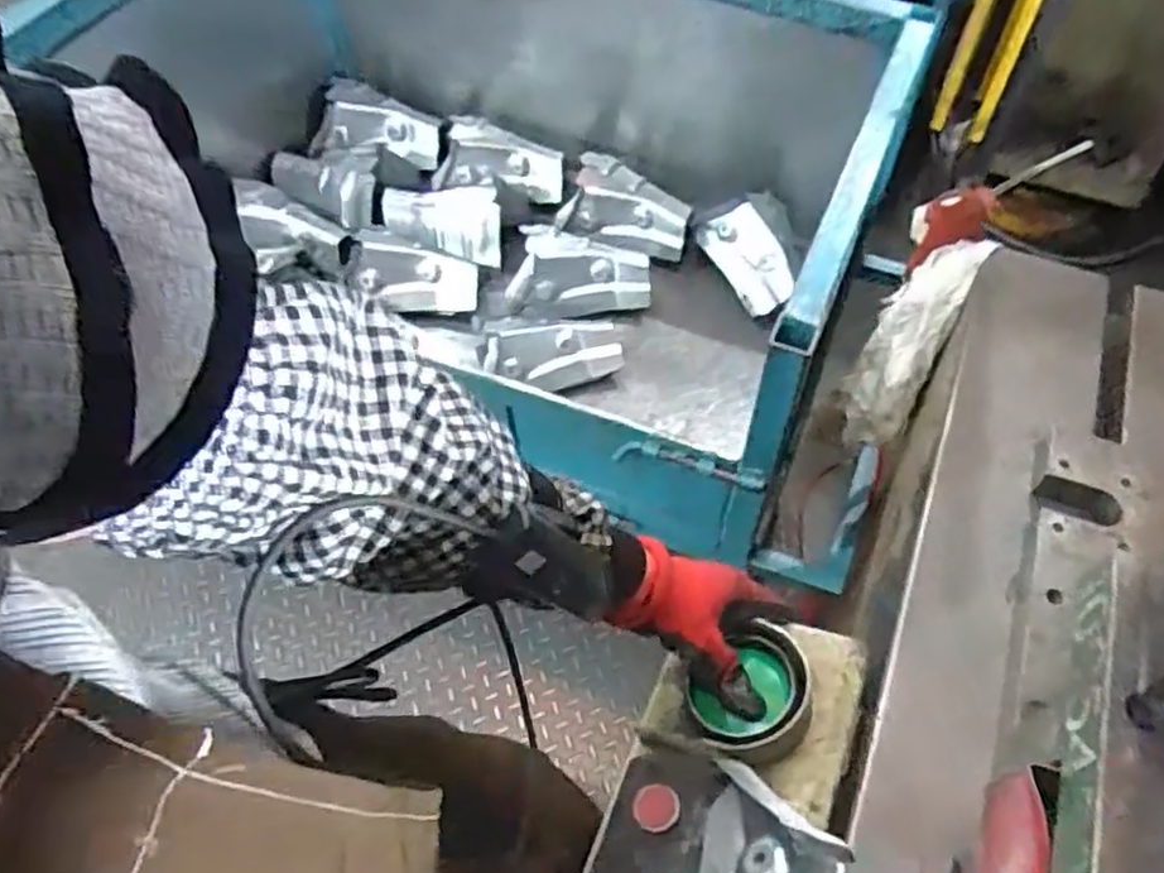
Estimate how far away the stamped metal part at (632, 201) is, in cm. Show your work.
Edge pixels: (572, 185), (689, 229)
True size ≈ 20.5 cm
Apparent size = √((689 − 572)² + (229 − 185)²) = 125 px
Focal length ≈ 820 px
Distance = focal length × true size / apparent size = 820 × 20.5 / 125 = 134.5 cm
